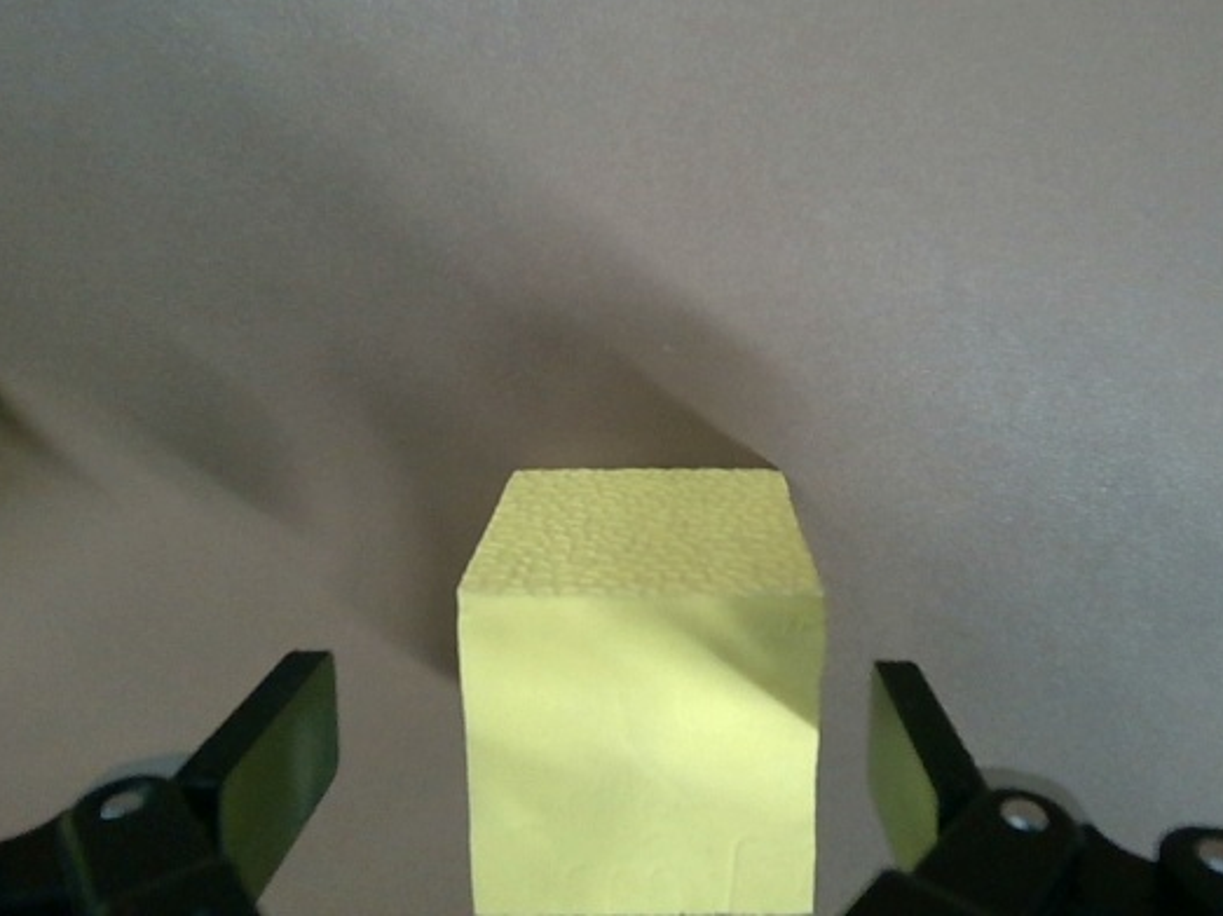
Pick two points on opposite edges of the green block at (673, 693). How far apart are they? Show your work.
Actual size ≈ 5.6 cm
Opposite edges: (465, 693), (818, 693)
Apparent size = 818 - 465 = 353 px
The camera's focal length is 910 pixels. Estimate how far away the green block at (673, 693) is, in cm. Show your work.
Distance = focal length * actual size / apparent size = 910 * 5.6 / 353 = 14.4 cm
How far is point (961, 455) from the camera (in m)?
0.199
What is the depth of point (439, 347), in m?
0.195
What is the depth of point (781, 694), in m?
0.144
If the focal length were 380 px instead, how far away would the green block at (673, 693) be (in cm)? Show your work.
Distance = focal length * actual size / apparent size = 380 * 5.6 / 353 = 6.0 cm
